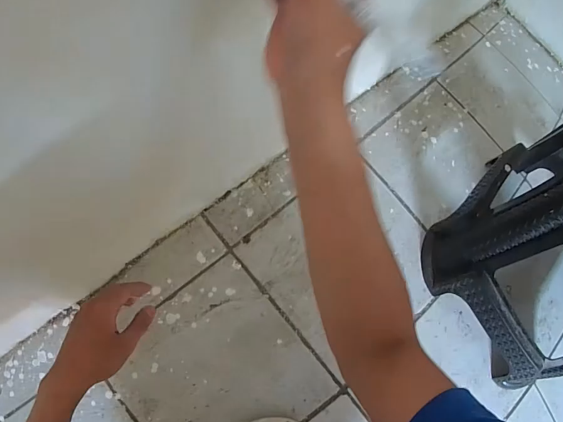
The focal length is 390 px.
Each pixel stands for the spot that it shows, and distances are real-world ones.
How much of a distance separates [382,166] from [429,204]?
0.12m

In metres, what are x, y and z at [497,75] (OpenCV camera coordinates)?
(0.580, -0.348, 0.848)

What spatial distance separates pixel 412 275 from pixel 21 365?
724 millimetres

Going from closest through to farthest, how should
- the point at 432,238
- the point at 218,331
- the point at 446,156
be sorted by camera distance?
the point at 218,331, the point at 432,238, the point at 446,156

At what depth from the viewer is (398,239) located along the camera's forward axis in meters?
0.68

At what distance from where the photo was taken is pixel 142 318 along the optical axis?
38.3cm

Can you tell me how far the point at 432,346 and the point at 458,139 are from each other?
43.0 cm

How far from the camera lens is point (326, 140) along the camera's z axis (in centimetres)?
24.5

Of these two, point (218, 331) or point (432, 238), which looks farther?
point (432, 238)

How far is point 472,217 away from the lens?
1.868 ft

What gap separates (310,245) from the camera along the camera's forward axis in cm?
28.8

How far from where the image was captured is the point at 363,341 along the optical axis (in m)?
0.29

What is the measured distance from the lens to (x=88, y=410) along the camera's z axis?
0.52 metres

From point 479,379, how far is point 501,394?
0.08m

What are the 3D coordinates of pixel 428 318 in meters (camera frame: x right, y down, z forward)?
(0.273, 0.186, 0.643)

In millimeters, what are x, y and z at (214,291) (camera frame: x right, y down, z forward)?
(-109, 133, 620)

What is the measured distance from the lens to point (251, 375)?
577 millimetres

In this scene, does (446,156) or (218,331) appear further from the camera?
(446,156)

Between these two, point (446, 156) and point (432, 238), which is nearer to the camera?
point (432, 238)

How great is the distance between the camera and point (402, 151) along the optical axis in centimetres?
75.0

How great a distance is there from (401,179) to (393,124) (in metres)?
0.12

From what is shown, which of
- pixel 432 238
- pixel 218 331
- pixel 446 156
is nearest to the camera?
pixel 218 331

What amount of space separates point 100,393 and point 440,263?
612 millimetres
